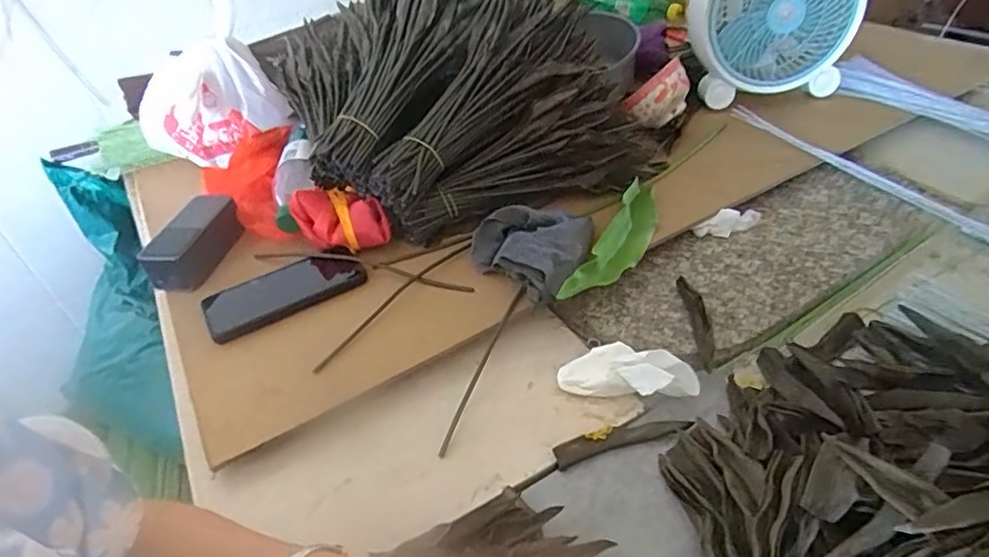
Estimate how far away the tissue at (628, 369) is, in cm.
51.6
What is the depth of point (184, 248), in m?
0.67
